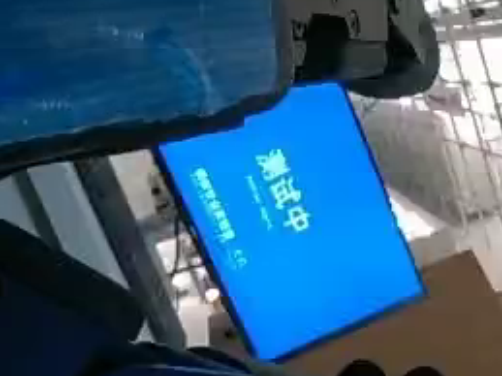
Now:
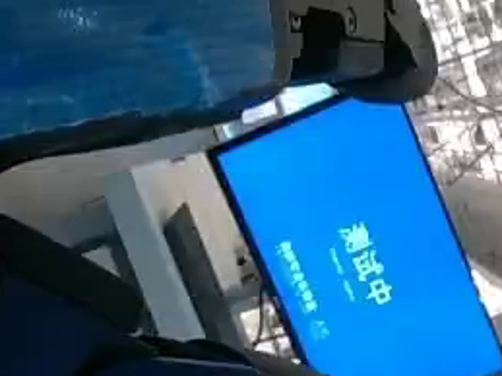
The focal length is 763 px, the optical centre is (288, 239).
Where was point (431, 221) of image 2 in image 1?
[349, 147]
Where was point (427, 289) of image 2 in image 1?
[345, 216]
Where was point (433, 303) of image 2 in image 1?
[351, 229]
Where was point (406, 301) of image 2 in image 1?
[324, 228]
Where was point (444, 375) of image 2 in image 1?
[363, 300]
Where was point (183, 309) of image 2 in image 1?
[95, 241]
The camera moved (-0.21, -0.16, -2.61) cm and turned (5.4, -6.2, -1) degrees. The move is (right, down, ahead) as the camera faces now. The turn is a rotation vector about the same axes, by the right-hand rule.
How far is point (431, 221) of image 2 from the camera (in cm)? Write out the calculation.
Match in image 1: (349, 147)
Lens distortion: small
Corrected for the turn = (349, 147) rotated by (-5.4, 6.2, 1) degrees = (433, 220)
Disparity in x = 433 - 431 = 2 px, too small to triangulate
Depth ≈ 127.9 cm
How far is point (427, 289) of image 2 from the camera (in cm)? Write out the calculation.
Match in image 1: (345, 216)
Lens distortion: small
Corrected for the turn = (345, 216) rotated by (-5.4, 6.2, 1) degrees = (429, 290)
Disparity in x = 429 - 427 = 2 px, too small to triangulate
Depth ≈ 128.6 cm
